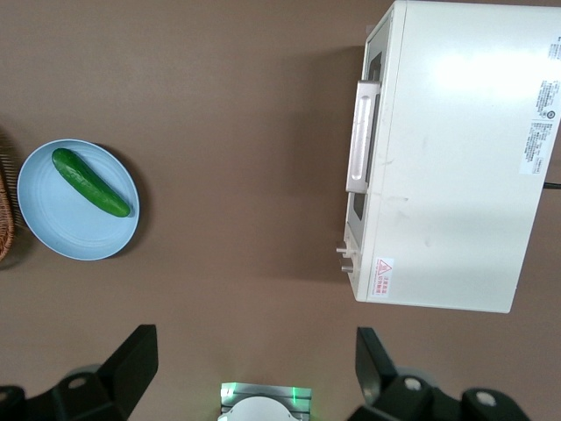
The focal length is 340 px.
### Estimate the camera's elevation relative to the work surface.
The camera is at 61.0 cm.

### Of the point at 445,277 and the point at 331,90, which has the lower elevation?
The point at 331,90 is lower.

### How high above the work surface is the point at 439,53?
Its height is 20.8 cm.

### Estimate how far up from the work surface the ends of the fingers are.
The tips are 47.4 cm up.

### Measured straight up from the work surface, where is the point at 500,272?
It's 20.9 cm up.

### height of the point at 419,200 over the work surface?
Its height is 20.8 cm.

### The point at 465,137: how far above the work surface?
Its height is 20.8 cm.

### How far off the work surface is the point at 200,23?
Its height is 0.0 cm.

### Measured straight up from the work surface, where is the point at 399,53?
It's 20.6 cm up.

